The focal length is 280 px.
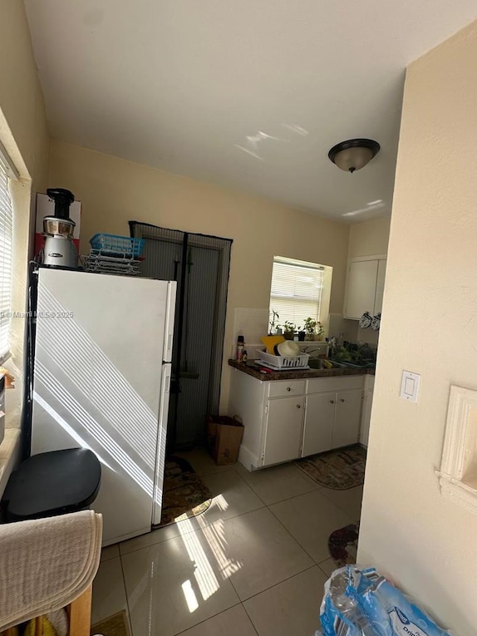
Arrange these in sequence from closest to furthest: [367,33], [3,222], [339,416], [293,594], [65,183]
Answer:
[367,33] → [3,222] → [293,594] → [65,183] → [339,416]

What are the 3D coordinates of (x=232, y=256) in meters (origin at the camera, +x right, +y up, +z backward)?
(-0.07, 0.62, -2.77)

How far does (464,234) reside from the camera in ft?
3.22

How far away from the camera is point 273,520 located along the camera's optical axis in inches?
76.1

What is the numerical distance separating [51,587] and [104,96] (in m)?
2.05

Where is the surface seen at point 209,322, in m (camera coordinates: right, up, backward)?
(-0.29, -0.05, -2.75)

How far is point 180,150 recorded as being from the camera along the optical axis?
2000mm

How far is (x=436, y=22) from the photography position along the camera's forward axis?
0.99 meters

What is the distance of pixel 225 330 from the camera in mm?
2806

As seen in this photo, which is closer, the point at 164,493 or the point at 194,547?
the point at 194,547

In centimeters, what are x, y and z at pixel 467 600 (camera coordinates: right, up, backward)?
(75, -92, -94)

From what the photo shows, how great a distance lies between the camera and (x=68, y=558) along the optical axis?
68 centimetres

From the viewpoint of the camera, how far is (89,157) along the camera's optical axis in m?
2.08

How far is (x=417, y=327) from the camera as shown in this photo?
1.10 m

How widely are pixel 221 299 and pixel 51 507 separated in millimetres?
1996

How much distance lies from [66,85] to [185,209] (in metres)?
1.18

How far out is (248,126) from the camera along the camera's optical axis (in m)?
1.66

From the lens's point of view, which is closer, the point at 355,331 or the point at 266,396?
the point at 266,396

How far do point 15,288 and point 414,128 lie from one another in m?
1.96

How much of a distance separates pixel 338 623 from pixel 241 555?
73 centimetres

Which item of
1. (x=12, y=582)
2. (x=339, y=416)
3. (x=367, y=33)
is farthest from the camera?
(x=339, y=416)

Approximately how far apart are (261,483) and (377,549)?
4.08 ft

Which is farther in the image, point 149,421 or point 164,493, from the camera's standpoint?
point 164,493
